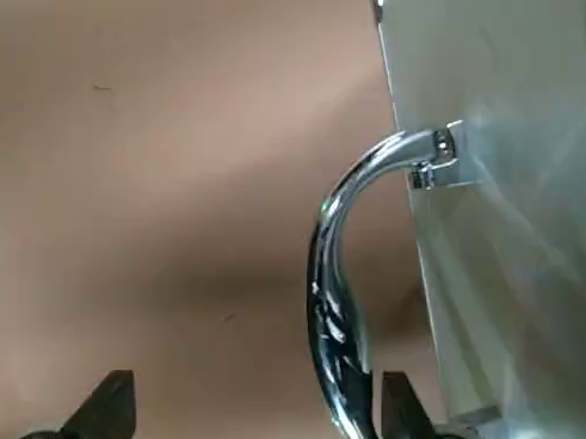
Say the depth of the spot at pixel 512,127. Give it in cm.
11.6
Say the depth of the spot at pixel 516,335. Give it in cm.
13.3
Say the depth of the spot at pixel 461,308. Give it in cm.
17.2
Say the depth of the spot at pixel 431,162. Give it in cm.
15.5
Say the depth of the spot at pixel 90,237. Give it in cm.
37.4
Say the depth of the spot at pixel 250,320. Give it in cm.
36.9
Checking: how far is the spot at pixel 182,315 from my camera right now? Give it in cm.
37.5
